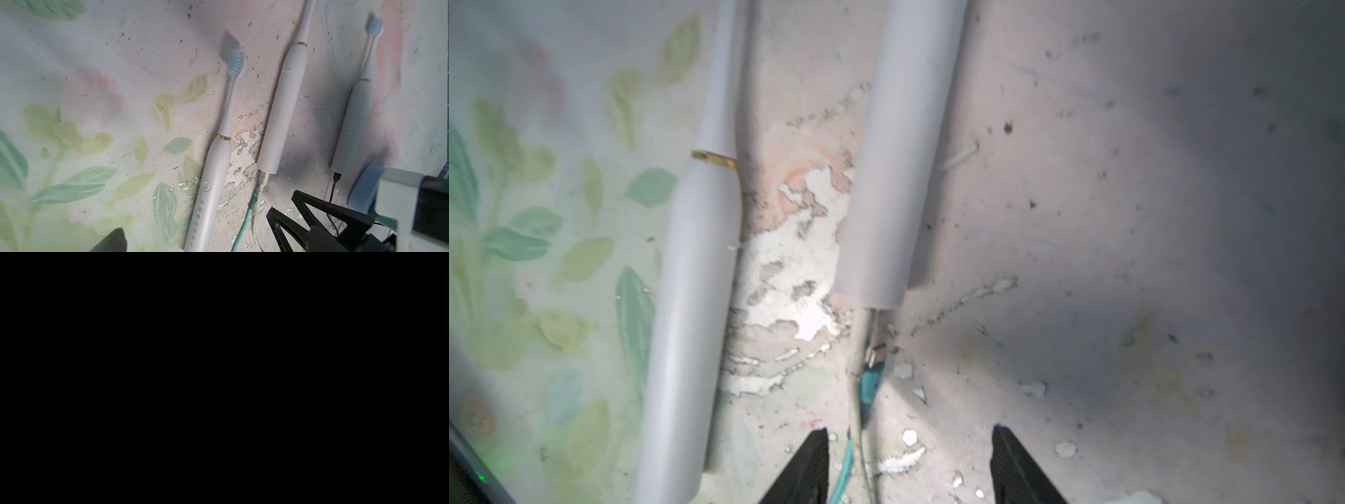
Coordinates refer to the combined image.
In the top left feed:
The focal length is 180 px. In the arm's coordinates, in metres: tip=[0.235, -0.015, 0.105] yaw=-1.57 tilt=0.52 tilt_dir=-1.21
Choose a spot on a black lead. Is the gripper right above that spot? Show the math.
Black lead: at (334, 191)
Going straight down, the gripper lands at: (169, 155)
Error right in the image ≈ 0.287 m
Error up in the image ≈ -0.128 m
Image right, in the arm's axes = (cos(yaw), sin(yaw)) = (cos(-1.57), sin(-1.57)) = (0.001, -1.000)
Image up, in the arm's axes = (-sin(yaw), cos(yaw)) = (1.000, 0.001)
Move = error right × image right + error up × image up = 0.287 × (0.001, -1.000) + (-0.128) × (1.000, 0.001) = (-0.128, -0.287) m
Goal = tip + move = (0.235, -0.015) + (-0.128, -0.287) = (0.107, -0.302) m
Length of the move = √((-0.128)² + (-0.287)²) = 0.314 m
Lined up (within 0.02 m)? 0.314 ≥ 0.02, so no
